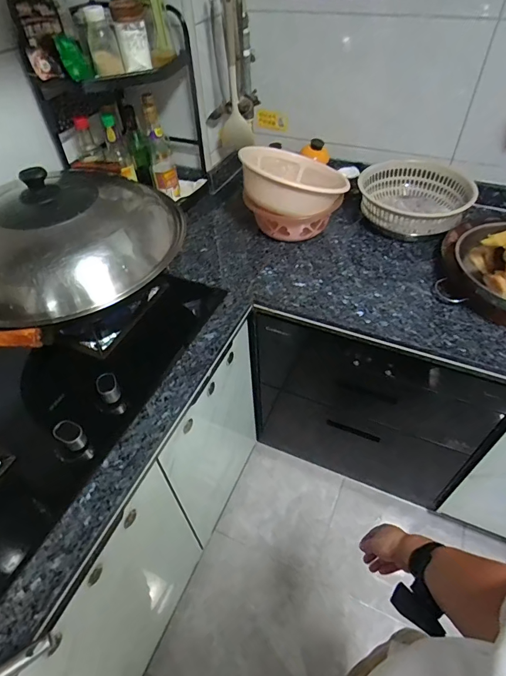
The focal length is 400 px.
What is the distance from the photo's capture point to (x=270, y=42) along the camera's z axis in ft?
3.813

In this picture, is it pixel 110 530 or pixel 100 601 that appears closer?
pixel 110 530

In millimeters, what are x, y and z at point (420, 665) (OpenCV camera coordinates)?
(113, 221, 268)

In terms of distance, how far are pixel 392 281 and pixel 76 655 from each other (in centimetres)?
119.5

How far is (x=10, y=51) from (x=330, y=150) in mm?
884

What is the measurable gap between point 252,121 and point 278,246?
475mm

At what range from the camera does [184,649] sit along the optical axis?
3.752 feet

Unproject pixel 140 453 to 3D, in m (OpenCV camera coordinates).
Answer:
(-0.188, 0.192, 0.661)

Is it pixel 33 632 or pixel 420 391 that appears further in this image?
pixel 420 391

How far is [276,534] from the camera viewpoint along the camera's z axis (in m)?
1.364

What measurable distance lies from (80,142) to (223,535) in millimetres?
1275

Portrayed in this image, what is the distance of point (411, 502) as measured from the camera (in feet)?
4.517

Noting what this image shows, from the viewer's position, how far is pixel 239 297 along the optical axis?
0.913m

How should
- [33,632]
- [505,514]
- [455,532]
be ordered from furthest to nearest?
[455,532] > [505,514] > [33,632]

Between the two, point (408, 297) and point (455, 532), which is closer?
point (408, 297)

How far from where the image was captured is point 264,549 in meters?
1.332

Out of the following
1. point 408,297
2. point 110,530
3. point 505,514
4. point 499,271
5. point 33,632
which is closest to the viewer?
point 33,632

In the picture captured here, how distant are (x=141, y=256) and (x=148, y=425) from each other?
12.81 inches

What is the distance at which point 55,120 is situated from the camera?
3.203 feet

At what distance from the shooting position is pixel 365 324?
0.848 m

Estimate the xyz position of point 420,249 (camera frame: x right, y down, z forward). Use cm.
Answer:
(42.8, -22.6, 101.7)

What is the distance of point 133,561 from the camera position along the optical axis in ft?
3.891

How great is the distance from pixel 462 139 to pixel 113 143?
974mm
